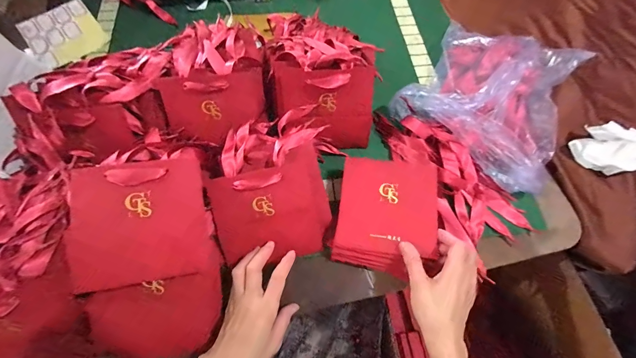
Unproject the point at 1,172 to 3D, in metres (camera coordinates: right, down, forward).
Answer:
(-0.430, -0.009, 0.384)

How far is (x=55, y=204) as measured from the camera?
0.352m

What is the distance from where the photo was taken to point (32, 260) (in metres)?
0.317

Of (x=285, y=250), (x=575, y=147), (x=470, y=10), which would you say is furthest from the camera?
(x=470, y=10)

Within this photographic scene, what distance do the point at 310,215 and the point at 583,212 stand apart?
0.435 metres

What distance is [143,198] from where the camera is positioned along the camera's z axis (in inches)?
13.36

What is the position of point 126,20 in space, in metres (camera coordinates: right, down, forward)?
(-0.419, -0.347, 0.620)

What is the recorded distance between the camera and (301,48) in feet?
1.439

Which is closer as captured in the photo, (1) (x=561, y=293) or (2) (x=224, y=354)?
(2) (x=224, y=354)

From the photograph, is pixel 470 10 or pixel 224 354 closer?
pixel 224 354

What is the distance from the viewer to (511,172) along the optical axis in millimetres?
432

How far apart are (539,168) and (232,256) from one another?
1.521 ft

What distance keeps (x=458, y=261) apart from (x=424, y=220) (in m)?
0.073

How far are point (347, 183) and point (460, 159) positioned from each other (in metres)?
0.185

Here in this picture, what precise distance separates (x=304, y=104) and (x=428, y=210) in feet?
0.800

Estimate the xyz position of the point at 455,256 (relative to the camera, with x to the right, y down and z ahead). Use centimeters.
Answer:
(17.0, 9.6, 35.0)

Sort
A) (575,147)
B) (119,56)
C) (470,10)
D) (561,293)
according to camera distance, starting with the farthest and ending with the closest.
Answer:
(470,10) > (561,293) > (575,147) > (119,56)

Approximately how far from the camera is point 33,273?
31.6 centimetres

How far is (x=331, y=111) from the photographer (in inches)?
18.00

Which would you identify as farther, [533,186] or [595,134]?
[595,134]

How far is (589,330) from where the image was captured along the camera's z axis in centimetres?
50.3

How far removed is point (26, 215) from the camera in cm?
33.3

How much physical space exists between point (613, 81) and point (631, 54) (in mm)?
89
